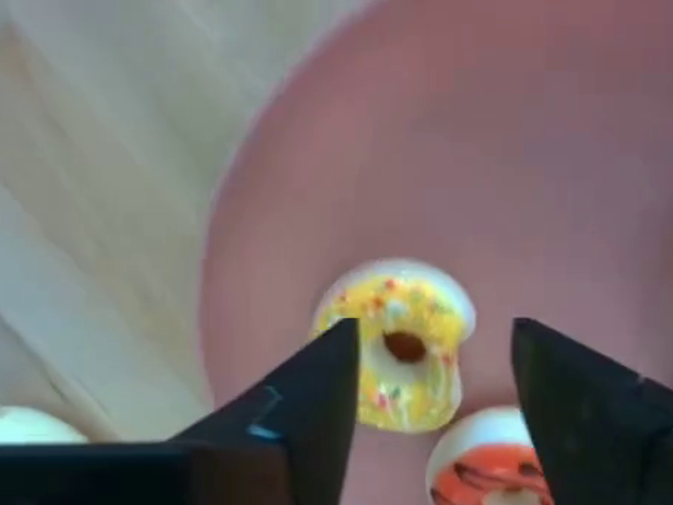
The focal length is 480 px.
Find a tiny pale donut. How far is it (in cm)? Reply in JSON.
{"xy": [410, 304], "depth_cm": 13.1}
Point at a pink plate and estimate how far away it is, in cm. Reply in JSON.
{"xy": [505, 140], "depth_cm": 12.6}
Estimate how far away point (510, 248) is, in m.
0.136
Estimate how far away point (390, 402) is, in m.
0.140
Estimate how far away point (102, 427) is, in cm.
19.1
